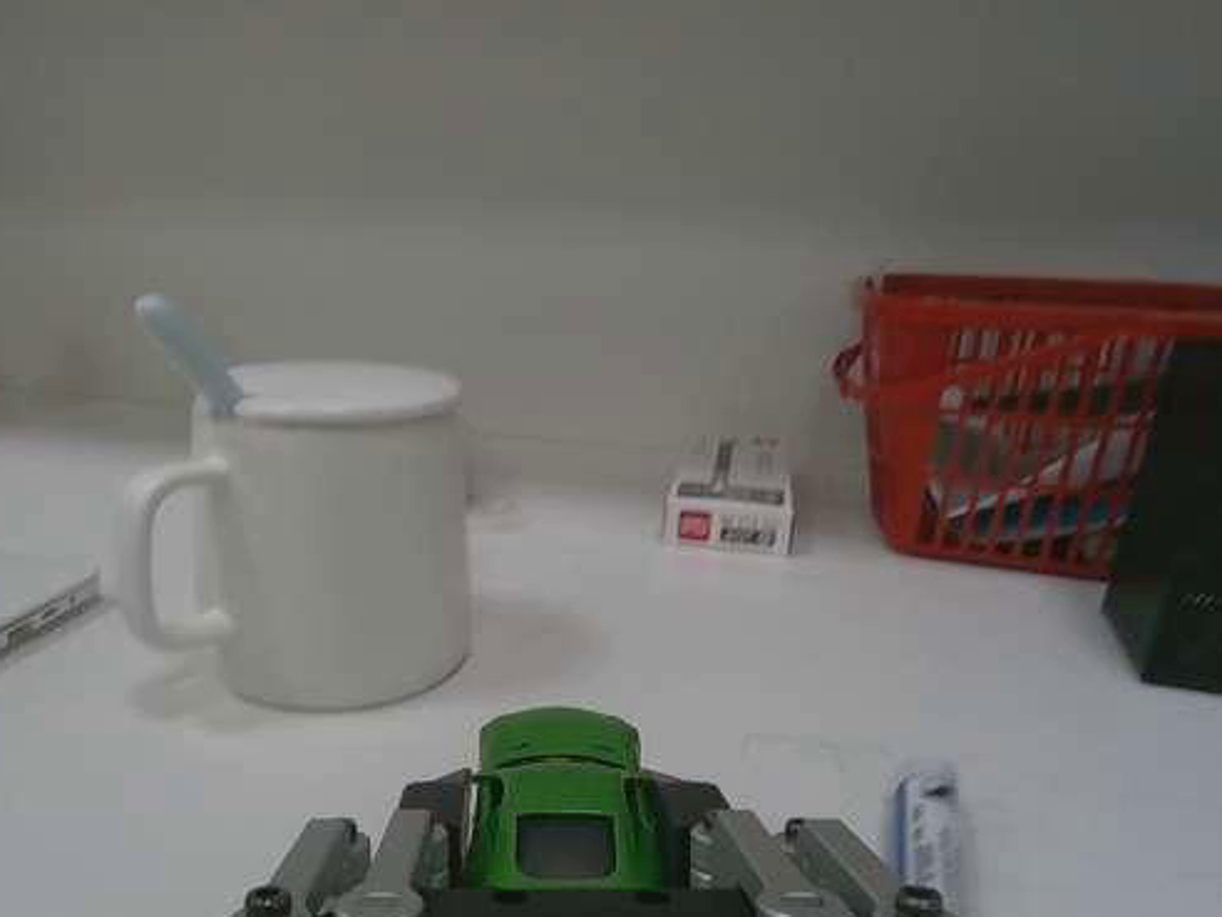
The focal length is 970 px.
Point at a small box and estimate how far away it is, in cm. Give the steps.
Position in the image: (728, 500)
Endpoints: (672, 487), (791, 498)
Span in pixels = √((791 − 672)² + (498 − 487)²) = 120 px
Physical span ≈ 5.5 cm
Depth = focal length × physical span / span in pixels = 970 × 5.5 / 120 = 44.5 cm
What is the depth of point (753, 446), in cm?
54.7
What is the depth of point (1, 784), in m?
0.263
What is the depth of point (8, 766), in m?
0.271
